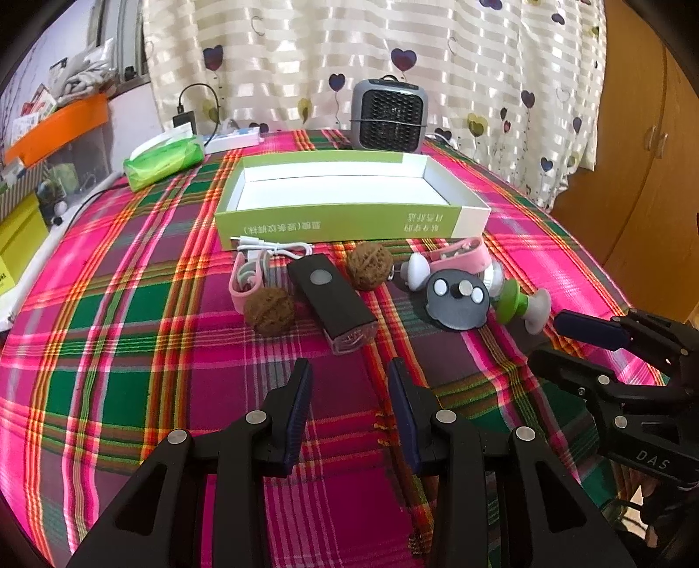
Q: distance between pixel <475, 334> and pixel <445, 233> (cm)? 10.7
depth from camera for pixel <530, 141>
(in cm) 63.7
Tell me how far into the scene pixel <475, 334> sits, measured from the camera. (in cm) 16.1
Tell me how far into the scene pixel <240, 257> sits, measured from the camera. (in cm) 17.4
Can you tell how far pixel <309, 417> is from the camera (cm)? 11.9
